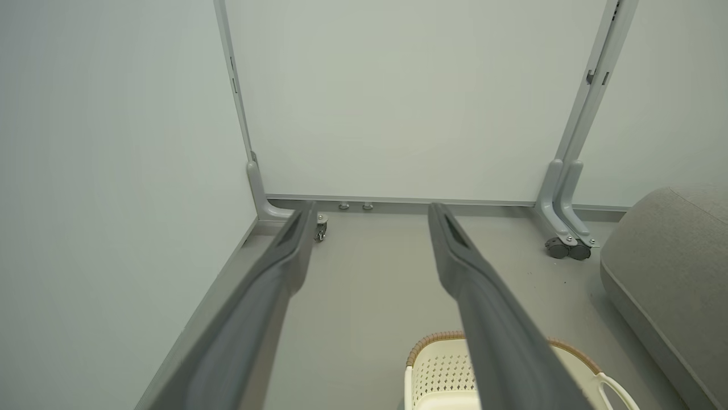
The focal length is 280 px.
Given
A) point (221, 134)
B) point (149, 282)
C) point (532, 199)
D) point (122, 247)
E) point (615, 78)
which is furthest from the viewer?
point (532, 199)

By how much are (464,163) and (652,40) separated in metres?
0.565

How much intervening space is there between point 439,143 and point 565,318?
0.552m

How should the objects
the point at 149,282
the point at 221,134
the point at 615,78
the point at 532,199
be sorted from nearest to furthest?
the point at 149,282
the point at 221,134
the point at 615,78
the point at 532,199

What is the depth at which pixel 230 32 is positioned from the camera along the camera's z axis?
2.284 ft

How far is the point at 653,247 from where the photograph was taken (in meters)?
0.511

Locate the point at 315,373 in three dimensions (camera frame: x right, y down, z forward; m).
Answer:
(-0.095, 0.351, 0.542)

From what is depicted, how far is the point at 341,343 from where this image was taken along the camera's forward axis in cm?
59.7

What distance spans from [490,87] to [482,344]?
0.830 meters

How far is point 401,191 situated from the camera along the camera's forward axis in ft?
3.056

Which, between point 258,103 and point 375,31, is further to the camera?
point 258,103

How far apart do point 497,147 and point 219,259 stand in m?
0.825

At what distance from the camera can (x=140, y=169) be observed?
41.1 cm

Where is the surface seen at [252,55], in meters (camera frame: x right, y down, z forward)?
(-0.295, -0.373, 0.727)

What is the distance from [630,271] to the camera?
21.90 inches

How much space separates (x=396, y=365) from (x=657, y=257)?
54.3 cm

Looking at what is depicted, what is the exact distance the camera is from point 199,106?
1.799 ft

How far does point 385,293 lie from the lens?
2.310ft

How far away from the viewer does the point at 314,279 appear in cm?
74.2

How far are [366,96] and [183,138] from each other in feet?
1.532

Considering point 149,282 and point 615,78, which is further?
point 615,78

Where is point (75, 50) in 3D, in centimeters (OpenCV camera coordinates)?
(-34.0, -17.1, 30.4)

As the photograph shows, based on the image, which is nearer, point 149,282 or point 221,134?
point 149,282
